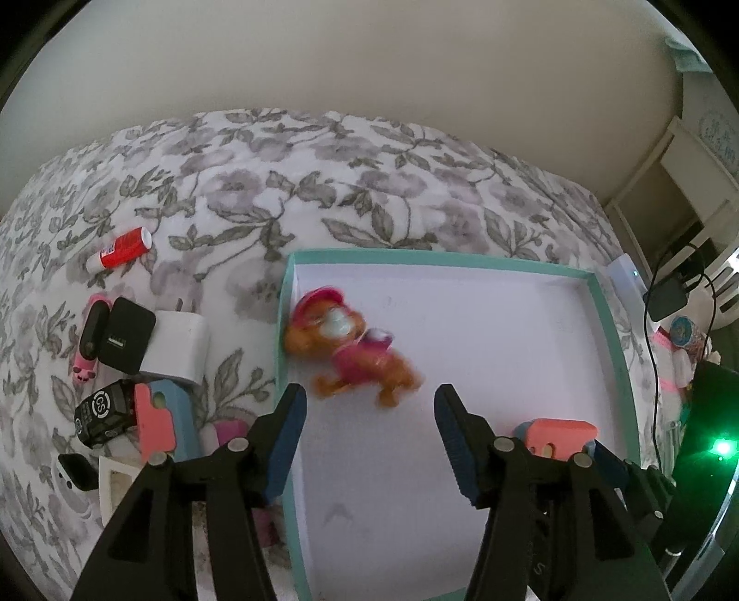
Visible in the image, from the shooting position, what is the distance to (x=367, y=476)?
0.488ft

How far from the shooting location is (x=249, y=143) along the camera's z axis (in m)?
0.261

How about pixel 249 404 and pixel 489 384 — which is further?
pixel 489 384

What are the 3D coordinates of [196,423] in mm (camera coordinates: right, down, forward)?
(-108, 66, 146)

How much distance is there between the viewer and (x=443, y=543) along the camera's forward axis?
0.134 meters

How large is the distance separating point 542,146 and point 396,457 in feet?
1.686

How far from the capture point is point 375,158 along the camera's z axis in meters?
0.274

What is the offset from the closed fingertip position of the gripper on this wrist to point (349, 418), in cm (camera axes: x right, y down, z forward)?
(-1.1, 2.5, 3.1)

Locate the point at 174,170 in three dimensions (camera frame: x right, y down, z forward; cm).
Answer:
(-21.8, -16.6, 23.3)

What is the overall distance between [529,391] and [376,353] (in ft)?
0.433

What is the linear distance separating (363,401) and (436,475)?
67mm

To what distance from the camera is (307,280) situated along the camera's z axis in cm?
19.1

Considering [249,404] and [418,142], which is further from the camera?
[418,142]

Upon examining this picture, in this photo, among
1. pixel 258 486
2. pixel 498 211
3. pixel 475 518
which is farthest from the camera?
pixel 498 211

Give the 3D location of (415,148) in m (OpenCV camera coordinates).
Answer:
(0.057, -0.206, 0.297)

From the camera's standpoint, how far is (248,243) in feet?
0.670

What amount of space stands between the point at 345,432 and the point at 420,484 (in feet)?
0.187

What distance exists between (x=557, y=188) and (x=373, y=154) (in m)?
0.294

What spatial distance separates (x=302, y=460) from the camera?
14.7cm

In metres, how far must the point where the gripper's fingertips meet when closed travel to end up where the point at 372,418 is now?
0.042

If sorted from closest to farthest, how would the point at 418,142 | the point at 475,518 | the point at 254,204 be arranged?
the point at 475,518
the point at 254,204
the point at 418,142

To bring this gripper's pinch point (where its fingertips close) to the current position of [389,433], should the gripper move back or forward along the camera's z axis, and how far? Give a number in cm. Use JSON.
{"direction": "forward", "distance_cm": 3.1}

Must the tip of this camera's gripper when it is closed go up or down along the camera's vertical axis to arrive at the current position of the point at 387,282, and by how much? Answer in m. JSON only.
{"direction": "up", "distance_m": 0.061}

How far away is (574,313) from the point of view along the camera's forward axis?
228mm

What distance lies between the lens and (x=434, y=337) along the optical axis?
0.630 feet

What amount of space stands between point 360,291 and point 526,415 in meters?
0.154
